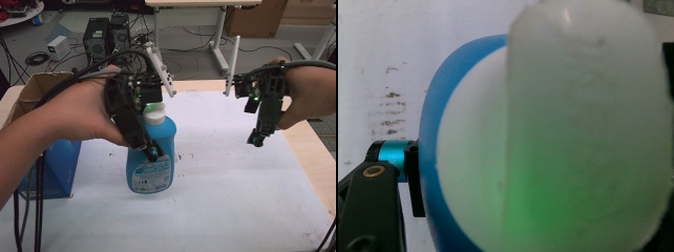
> How far is the white cap at (585, 130) from where the picture was taken?
7.1 cm
> the depth at point (608, 201)?
7.1 cm
> Is point (371, 109) at a shallower depth than point (539, 168)?
no
> Point (593, 170) is how far from the camera?
7.0 cm
> Can you tell how far point (566, 233) is from the camera?
6.9 cm
> What is the depth value of point (447, 23)?
29.3 cm
> From the camera, how far is point (383, 193)?
6.4 cm
